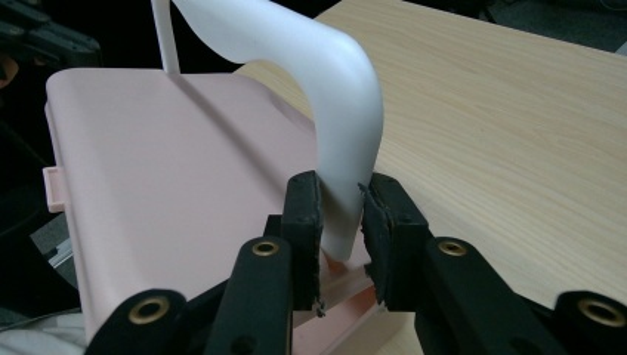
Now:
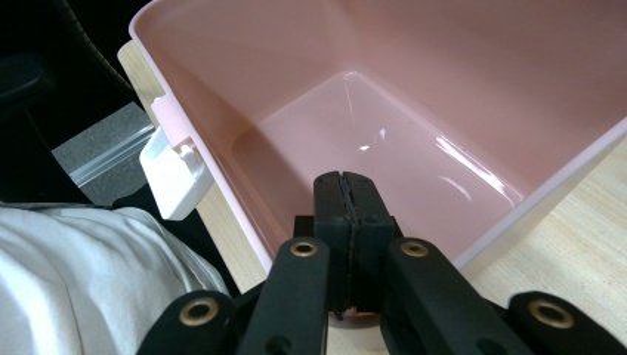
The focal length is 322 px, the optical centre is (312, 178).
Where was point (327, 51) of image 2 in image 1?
hidden
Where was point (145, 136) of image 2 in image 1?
hidden
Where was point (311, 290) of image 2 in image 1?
on the gripper
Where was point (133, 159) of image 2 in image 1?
hidden
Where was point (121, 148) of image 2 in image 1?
hidden
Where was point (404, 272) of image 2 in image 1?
on the gripper
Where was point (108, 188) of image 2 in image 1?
hidden
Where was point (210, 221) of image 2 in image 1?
hidden
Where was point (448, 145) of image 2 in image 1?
hidden
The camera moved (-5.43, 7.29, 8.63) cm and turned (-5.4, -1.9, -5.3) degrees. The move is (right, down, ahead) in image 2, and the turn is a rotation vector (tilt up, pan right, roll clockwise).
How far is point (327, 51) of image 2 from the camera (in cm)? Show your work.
Match in image 1: hidden, so can't triangulate
Estimated depth ≈ 28.2 cm
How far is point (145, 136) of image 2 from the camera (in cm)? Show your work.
Match in image 1: hidden, so can't triangulate
Estimated depth ≈ 120.4 cm
